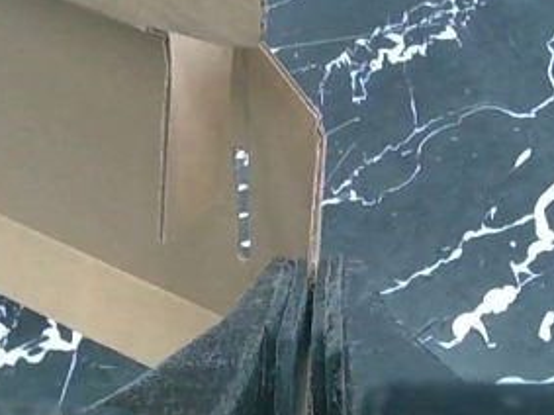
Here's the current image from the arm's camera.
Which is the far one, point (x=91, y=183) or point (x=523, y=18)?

Farther: point (x=523, y=18)

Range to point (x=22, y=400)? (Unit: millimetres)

Looks like 279 millimeters.

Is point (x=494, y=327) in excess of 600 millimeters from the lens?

nope

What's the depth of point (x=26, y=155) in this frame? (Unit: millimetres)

243 millimeters or so.

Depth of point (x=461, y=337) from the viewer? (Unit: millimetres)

Estimated at 272 millimeters.

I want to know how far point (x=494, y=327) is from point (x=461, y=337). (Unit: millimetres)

It's about 13 millimeters.

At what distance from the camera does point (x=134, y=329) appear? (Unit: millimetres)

It's 276 millimeters away.

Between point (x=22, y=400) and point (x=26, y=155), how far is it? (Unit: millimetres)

The distance is about 91 millimeters.

